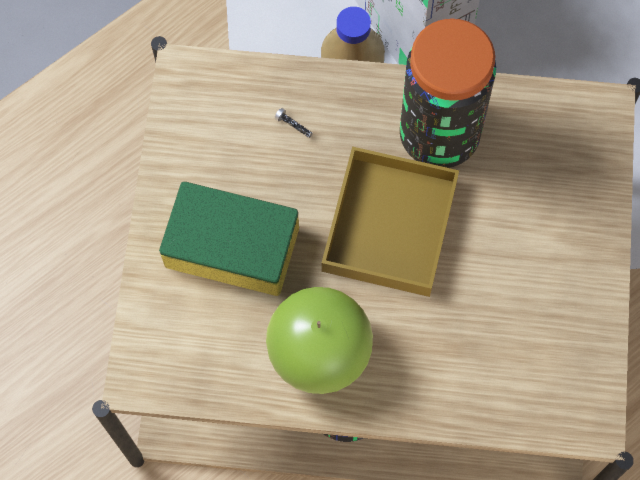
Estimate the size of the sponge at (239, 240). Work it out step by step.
Actual span ~ 9.9 cm
Endpoints: (168, 222), (291, 253)
Span in pixels = sqrt((291 - 168)**2 + (253 - 222)**2) = 127 px
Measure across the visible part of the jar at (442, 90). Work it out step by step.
Actual span ~ 6.5 cm
Endpoints: (404, 82), (488, 101)
Span in pixels = sqrt((488 - 404)**2 + (101 - 82)**2) = 86 px
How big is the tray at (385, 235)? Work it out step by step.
Actual span ~ 10.6 cm
Endpoints: (374, 283), (404, 158)
Span in pixels = sqrt((404 - 374)**2 + (283 - 158)**2) = 129 px
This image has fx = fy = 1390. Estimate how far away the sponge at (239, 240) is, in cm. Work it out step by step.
Distance = focal length * actual span / span in pixels = 1390 * 9.9 / 127 = 108.4 cm
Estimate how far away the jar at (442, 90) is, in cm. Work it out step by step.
Distance = focal length * actual span / span in pixels = 1390 * 6.5 / 86 = 105.1 cm
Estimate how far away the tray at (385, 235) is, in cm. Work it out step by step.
Distance = focal length * actual span / span in pixels = 1390 * 10.6 / 129 = 114.2 cm
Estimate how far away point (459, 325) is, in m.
1.093
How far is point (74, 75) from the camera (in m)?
1.404
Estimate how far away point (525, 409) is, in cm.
107.0
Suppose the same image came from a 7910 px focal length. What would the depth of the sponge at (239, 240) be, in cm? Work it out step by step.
Distance = focal length * actual span / span in pixels = 7910 * 9.9 / 127 = 616.6 cm
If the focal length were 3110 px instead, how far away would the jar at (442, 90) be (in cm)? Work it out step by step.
Distance = focal length * actual span / span in pixels = 3110 * 6.5 / 86 = 235.1 cm
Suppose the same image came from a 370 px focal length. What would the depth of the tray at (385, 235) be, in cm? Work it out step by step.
Distance = focal length * actual span / span in pixels = 370 * 10.6 / 129 = 30.4 cm
